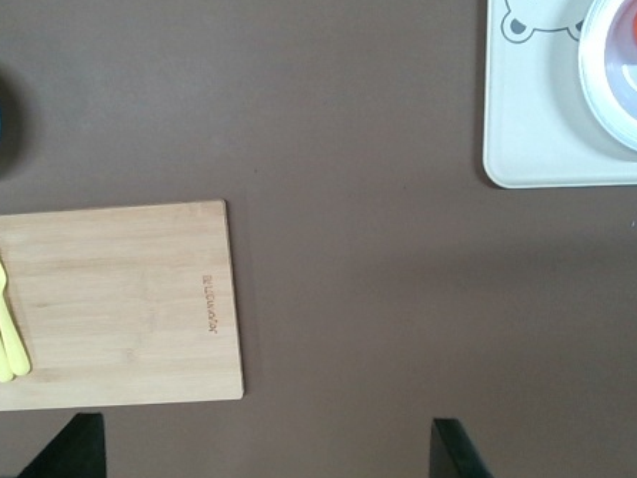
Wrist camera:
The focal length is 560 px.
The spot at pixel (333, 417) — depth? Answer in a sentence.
I'd estimate 67.8 cm.
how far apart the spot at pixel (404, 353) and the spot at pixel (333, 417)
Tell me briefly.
Close to 11.9 cm.
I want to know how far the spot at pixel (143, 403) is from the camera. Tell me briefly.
Around 65.8 cm.
